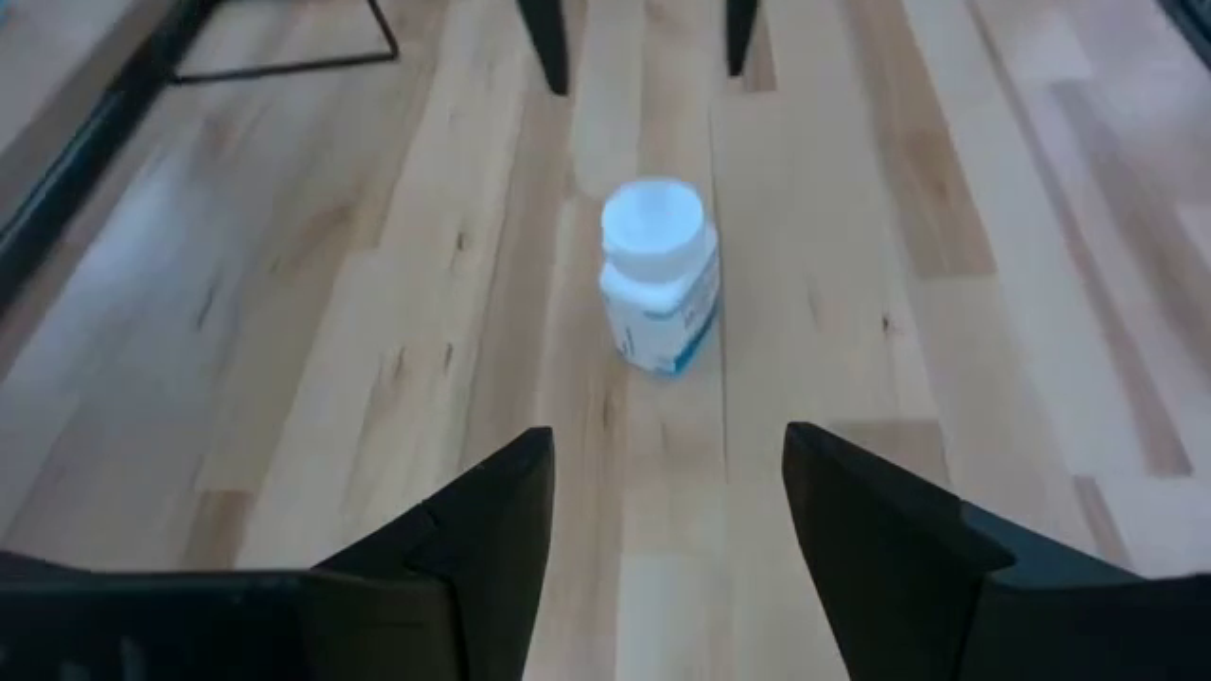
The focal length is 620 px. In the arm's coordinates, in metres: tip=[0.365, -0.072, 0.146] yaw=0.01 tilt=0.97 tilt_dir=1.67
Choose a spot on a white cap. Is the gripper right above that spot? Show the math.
White cap: at (653, 216)
Spot straight below the gripper: (690, 624)
Gap right in the image ≈ -0.003 m
Gap up in the image ≈ 0.127 m
Image right, in the arm's axes = (cos(yaw), sin(yaw)) = (cos(0.01), sin(0.01)) = (1.000, 0.010)
Image up, in the arm's axes = (-sin(yaw), cos(yaw)) = (-0.010, 1.000)
Move = gap right * image right + gap up * image up = -0.003 * (1.000, 0.010) + 0.127 * (-0.010, 1.000) = (-0.004, 0.127) m
Goal = tip + move = (0.365, -0.072) + (-0.004, 0.127) = (0.361, 0.055) m
Distance to move = sqrt((-0.004)^2 + 0.127^2) = 0.127 m
Lined up (within 0.02 m)? 0.127 >= 0.02, so no
